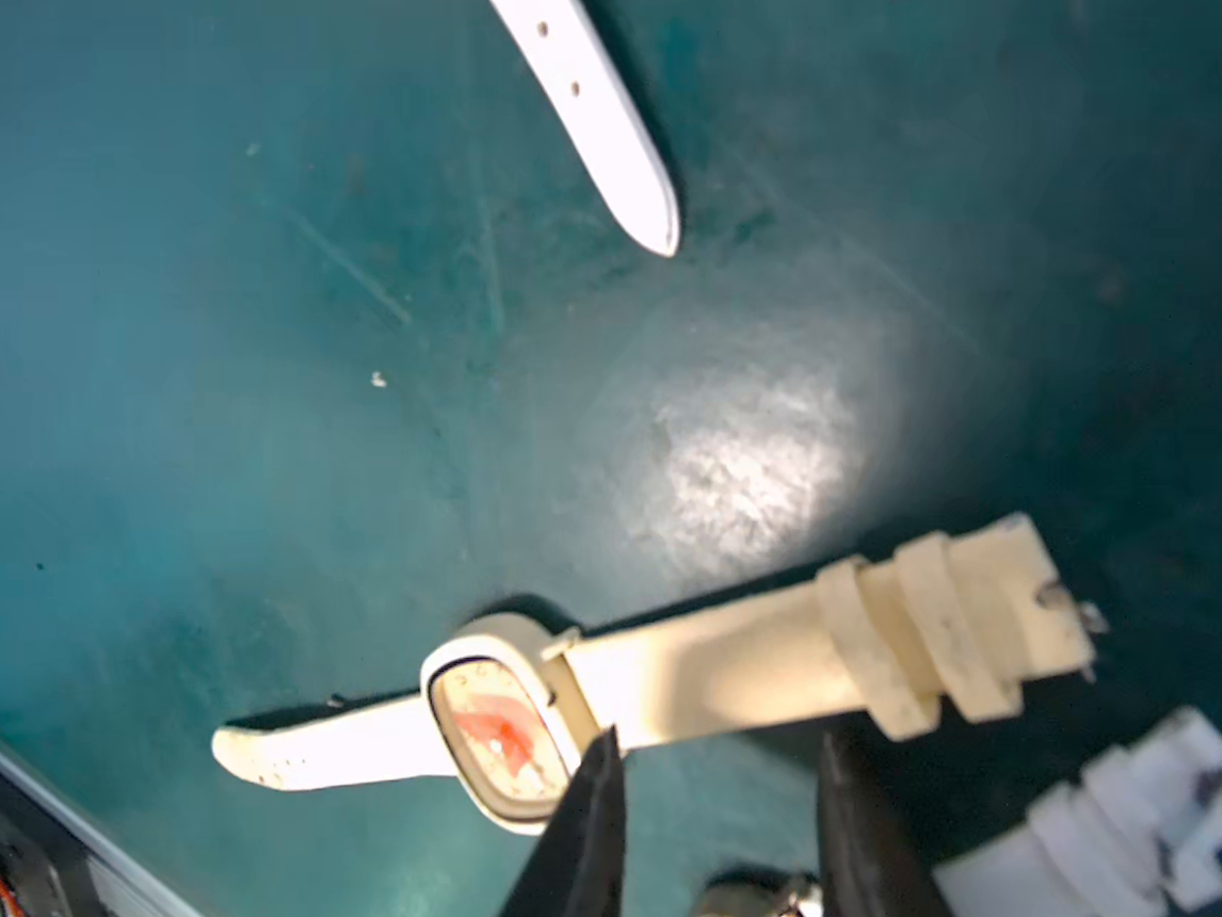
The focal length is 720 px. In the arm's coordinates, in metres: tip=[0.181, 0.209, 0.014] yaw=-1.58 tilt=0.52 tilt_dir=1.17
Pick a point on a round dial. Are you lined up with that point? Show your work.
Round dial: at (510, 757)
Spot straight below the gripper: (741, 741)
Gap right in the image ≈ -0.040 m
Gap up in the image ≈ -0.015 m
Image right, in the arm's axes = (cos(yaw), sin(yaw)) = (cos(-1.58), sin(-1.58)) = (-0.009, -1.000)
Image up, in the arm's axes = (-sin(yaw), cos(yaw)) = (1.000, -0.009)
Move = gap right × image right + gap up × image up = -0.040 × (-0.009, -1.000) + (-0.015) × (1.000, -0.009) = (-0.015, 0.040) m
Target = tip + move = (0.181, 0.209) + (-0.015, 0.040) = (0.166, 0.249) m
Length of the move = √((-0.015)² + 0.040²) = 0.043 m
Lined up (within 0.02 m)? 0.043 ≥ 0.02, so no
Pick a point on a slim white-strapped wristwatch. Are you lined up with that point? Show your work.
Slim white-strapped wristwatch: at (958, 620)
Spot straight below the gripper: (741, 741)
Gap right in the image ≈ 0.028 m
Gap up in the image ≈ 0.030 m
Image right, in the arm's axes = (cos(yaw), sin(yaw)) = (cos(-1.58), sin(-1.58)) = (-0.009, -1.000)
Image up, in the arm's axes = (-sin(yaw), cos(yaw)) = (1.000, -0.009)
Move = gap right × image right + gap up × image up = 0.028 × (-0.009, -1.000) + 0.030 × (1.000, -0.009) = (0.030, -0.028) m
Target = tip + move = (0.181, 0.209) + (0.030, -0.028) = (0.211, 0.181) m
Length of the move = √(0.030² + (-0.028)²) = 0.041 m
Lined up (within 0.02 m)? 0.041 ≥ 0.02, so no
